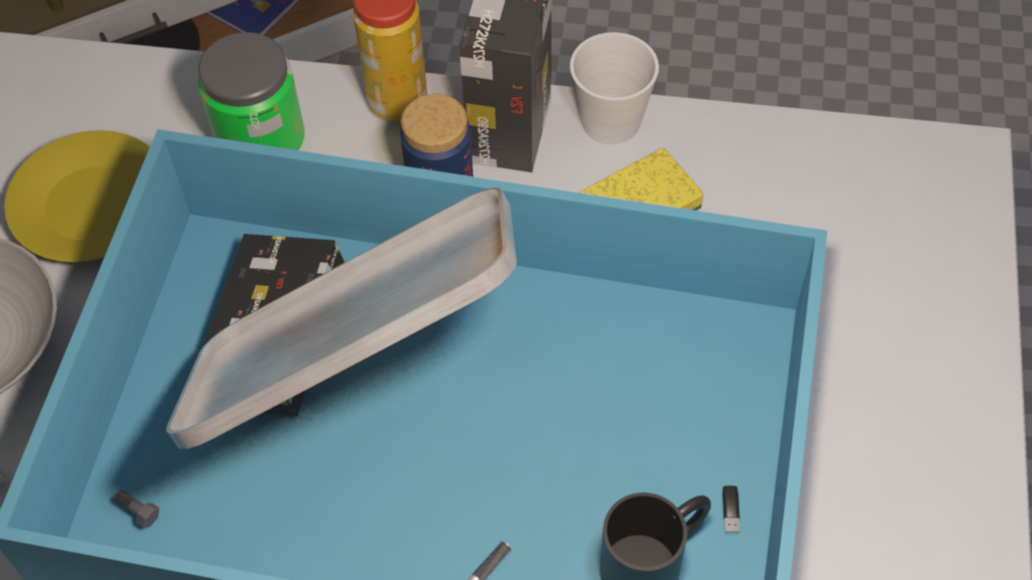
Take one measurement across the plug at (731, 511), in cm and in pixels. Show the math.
Real span: about 4.0 cm
Edges: (731, 486), (731, 532)
Span in the image = 532 - 486 = 46 px
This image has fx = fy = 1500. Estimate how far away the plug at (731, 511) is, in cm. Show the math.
Distance = focal length * real span / span in the image = 1500 * 4.0 / 46 = 130.4 cm
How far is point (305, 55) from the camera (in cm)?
249.1
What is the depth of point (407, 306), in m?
1.14
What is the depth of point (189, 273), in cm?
140.9
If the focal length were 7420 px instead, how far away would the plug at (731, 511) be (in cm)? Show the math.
Distance = focal length * real span / span in the image = 7420 * 4.0 / 46 = 645.2 cm
